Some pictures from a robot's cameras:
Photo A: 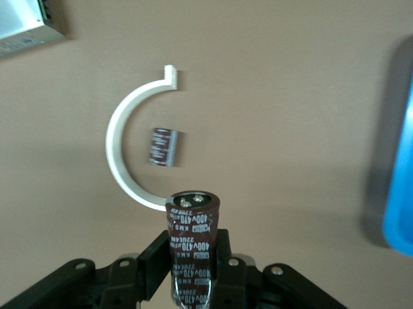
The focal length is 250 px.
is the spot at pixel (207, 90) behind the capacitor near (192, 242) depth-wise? yep
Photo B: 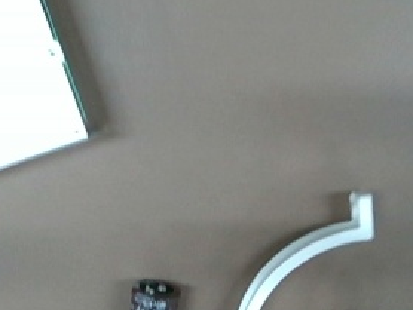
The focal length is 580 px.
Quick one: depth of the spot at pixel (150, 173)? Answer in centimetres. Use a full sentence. From the viewpoint of this photo, the spot at pixel (150, 173) is 35.1 cm away.
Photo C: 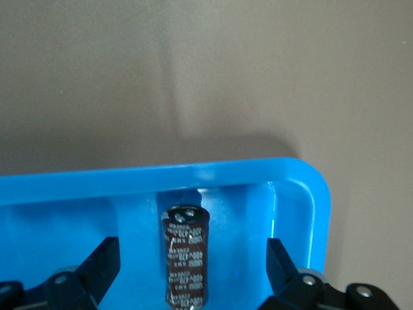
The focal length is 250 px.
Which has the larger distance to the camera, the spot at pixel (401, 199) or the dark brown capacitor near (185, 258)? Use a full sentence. When the spot at pixel (401, 199) and the dark brown capacitor near (185, 258) are compared by camera distance, the farther is the spot at pixel (401, 199).
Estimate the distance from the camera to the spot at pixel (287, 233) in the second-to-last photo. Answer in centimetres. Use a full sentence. The spot at pixel (287, 233) in the second-to-last photo sits 35.4 cm from the camera.
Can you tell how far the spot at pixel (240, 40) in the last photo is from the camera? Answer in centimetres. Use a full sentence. From where the picture was taken, the spot at pixel (240, 40) in the last photo is about 15.4 cm away.
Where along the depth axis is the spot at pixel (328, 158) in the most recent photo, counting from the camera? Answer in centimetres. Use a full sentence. Seen from the camera, the spot at pixel (328, 158) in the most recent photo lies at a depth of 18.8 cm.
